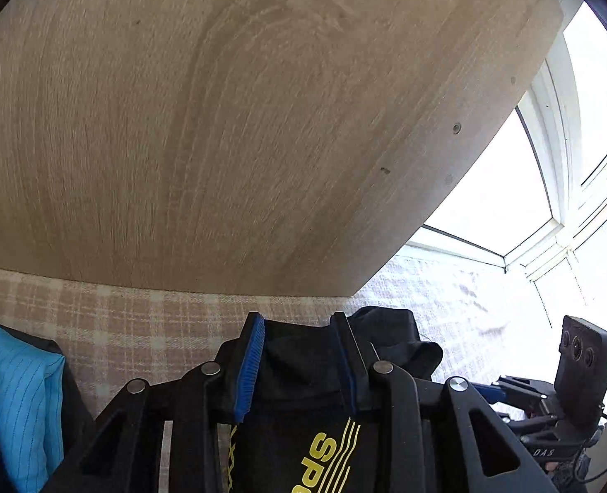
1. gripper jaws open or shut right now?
open
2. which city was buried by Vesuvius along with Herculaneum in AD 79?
Pompeii
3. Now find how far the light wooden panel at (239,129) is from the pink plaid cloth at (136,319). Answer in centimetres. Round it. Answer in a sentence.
My estimate is 16 cm.
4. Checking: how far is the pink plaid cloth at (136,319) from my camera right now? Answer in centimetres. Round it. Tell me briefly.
16 cm, roughly.
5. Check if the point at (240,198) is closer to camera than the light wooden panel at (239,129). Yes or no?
No
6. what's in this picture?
A wrist-camera view of black gripper fingers over dark fabric with yellow lettering, on a pale checked surface beside a large wooden panel.
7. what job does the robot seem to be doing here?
It seems to be handling clothes or other fabric items.
